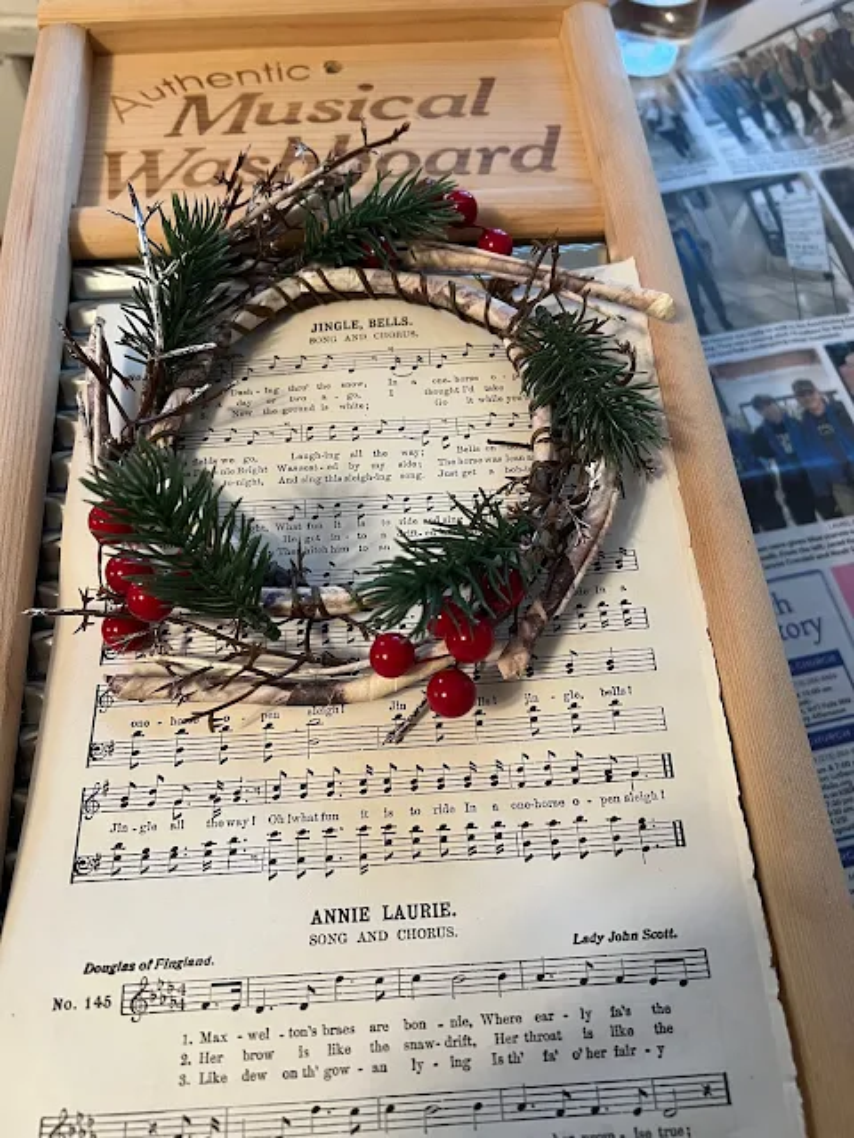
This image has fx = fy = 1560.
Q1. Please work out how wide the pine sprig seen at (187, 536) is.
A1. ~34 millimetres

Q2. Please work out how wide the twig wreath is.
A2. ~186 millimetres

Q3. Compute the real length of the small brown twig seen at (310, 180).
A3. ~67 millimetres

Q4. Could you estimate how far the small brown twig seen at (310, 180) is from the camera?
A4. ~508 millimetres

Q5. What's your best estimate of how long the pine sprig seen at (187, 536) is?
A5. ~66 millimetres

Q6. At what distance from the camera does the pine sprig seen at (187, 536) appear?
A6. ~425 millimetres

